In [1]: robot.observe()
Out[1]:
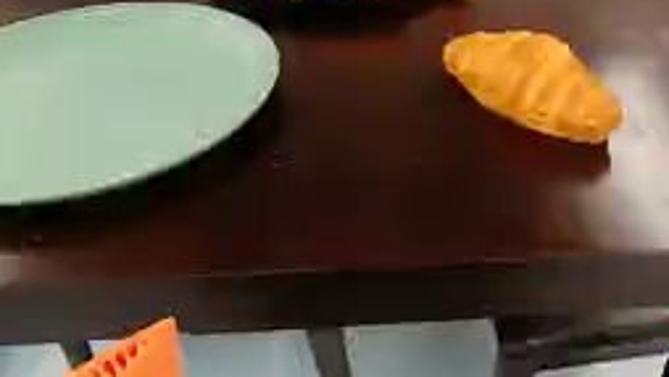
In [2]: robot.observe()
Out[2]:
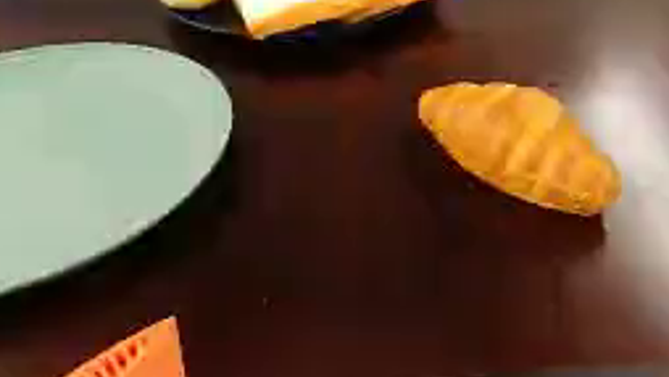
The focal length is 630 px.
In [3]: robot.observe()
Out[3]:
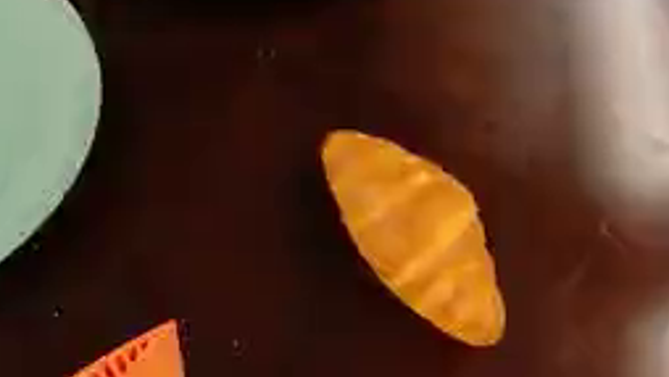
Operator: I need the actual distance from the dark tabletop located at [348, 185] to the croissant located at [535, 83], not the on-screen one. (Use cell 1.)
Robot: 13.7 centimeters.
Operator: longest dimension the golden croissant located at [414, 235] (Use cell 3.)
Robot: 13.9 centimeters.
